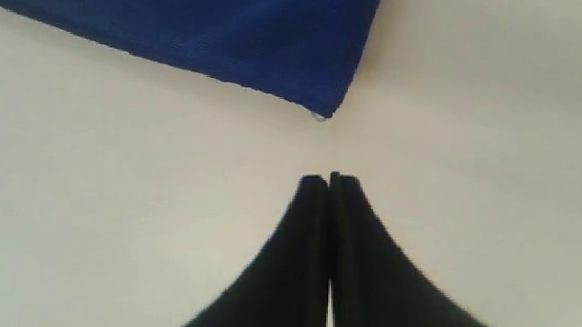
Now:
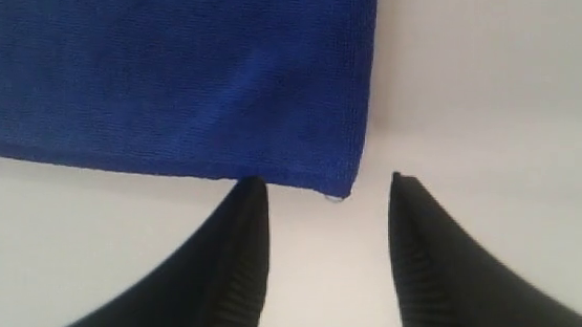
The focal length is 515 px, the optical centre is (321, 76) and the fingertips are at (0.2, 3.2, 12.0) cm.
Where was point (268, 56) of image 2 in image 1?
out of view
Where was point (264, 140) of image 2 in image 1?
[272, 58]
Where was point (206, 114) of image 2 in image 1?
[229, 24]
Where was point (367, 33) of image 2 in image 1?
out of view
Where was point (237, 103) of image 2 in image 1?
[258, 20]
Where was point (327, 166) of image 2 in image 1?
[319, 90]
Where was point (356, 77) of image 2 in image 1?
[358, 22]
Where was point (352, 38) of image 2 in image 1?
out of view
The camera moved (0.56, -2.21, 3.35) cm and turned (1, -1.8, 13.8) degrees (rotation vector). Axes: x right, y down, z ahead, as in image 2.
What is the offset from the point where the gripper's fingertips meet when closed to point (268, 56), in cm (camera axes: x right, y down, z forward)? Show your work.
Same point in image 1: out of view, so can't triangulate
Estimated depth ≈ 18.4 cm
Right of the camera = (x − centre x) × depth ÷ focal length = (268 − 321) × 18.4 ÷ 515 = -1.9 cm
Down from the camera = (y − centre y) × depth ÷ focal length = (56 − 76) × 18.4 ÷ 515 = -0.7 cm
Offset = (right, down, depth) − fingertips = (-1.9, -0.7, 18.4) − (0.2, 3.2, 12.0) = (-2.1, -3.9, 6.4) cm
Between the fingers? no
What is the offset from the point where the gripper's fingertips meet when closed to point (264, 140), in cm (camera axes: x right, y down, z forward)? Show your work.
Same point in image 1: (272, 58)
Lens distortion: small
Corrected for the turn = (272, 58) rotated by (-1, 1.8, -13.8) degrees = (286, 77)
Disparity in y = 77 − 140 = -63 px
Pixels from centre = 77 − 76 = 1 px
Depth = (focal length × move down − pixels from centre × move ahead) ÷ disparity = (515 × (-2.21) − 1 × 3.35) ÷ (-63) = (-1138.15 − 3.35) ÷ (-63) = -1141.5 ÷ (-63) = 18.1 cm
Right of the camera = (x − centre x) × depth ÷ focal length = (264 − 321) × 18.1 ÷ 515 = -2.0 cm
Down from the camera = (y − centre y) × depth ÷ focal length = (140 − 76) × 18.1 ÷ 515 = 2.2 cm
Offset = (right, down, depth) − fingertips = (-2.0, 2.2, 18.1) − (0.2, 3.2, 12.0) = (-2.2, -1.0, 6.1) cm
Between the fingers? no
